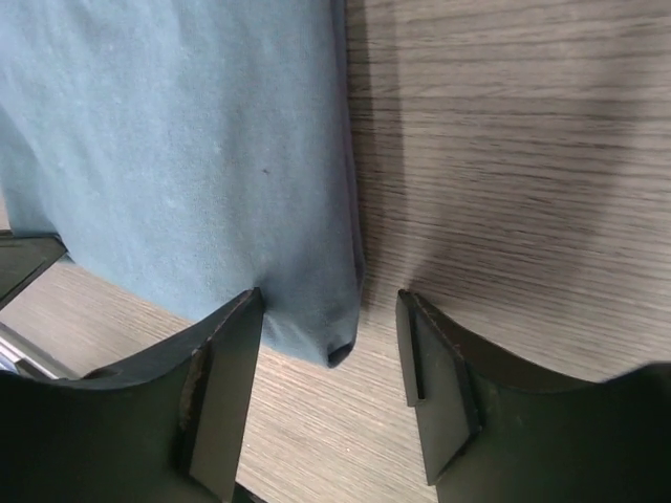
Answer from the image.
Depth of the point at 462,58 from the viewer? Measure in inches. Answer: Approximately 4.3 inches.
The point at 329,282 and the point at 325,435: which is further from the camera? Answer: It's the point at 325,435.
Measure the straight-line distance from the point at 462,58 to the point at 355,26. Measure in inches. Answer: About 1.3 inches apart.
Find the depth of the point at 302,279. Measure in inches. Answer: I'd say 5.6 inches.
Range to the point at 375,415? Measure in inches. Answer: Around 7.4 inches.
